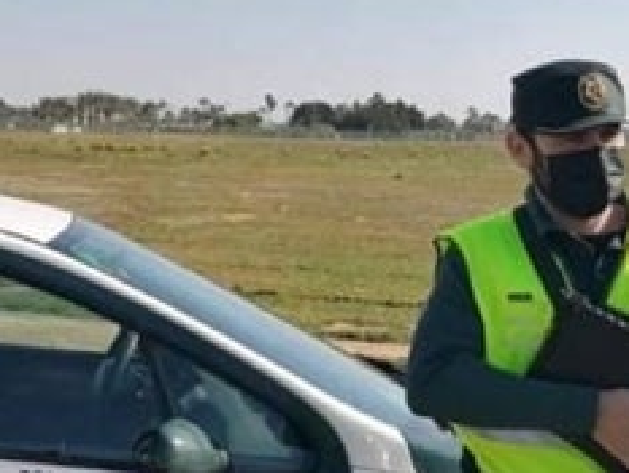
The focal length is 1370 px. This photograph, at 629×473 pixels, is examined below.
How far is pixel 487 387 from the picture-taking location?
241 cm

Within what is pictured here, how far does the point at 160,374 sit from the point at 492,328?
0.99 meters

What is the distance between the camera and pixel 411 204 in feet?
109

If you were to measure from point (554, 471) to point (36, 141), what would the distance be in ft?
236

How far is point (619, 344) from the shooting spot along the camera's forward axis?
2420 mm

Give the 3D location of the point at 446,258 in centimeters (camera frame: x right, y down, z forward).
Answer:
(24, 4, 258)

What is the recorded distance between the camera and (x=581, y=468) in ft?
8.15

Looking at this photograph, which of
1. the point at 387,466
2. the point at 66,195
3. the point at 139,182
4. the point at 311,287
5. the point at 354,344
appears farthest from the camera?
the point at 139,182

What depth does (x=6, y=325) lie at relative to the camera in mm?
3842

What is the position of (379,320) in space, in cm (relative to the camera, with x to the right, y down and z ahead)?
(57, 75, 1242)

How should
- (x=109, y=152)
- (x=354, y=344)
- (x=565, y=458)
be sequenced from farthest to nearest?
1. (x=109, y=152)
2. (x=354, y=344)
3. (x=565, y=458)

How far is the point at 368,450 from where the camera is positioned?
3119mm

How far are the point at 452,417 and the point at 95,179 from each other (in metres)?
35.4

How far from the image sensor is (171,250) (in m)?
18.7

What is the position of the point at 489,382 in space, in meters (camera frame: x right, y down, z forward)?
(0.30, 0.25, 2.42)

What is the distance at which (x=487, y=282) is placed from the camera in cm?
251

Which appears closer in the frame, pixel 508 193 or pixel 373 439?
pixel 373 439

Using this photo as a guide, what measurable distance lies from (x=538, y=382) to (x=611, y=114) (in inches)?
19.5

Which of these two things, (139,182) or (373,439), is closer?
(373,439)

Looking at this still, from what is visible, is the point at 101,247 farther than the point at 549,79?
Yes

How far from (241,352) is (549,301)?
36.7 inches

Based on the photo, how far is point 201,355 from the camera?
3168mm

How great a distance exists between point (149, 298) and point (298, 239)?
59.9 ft
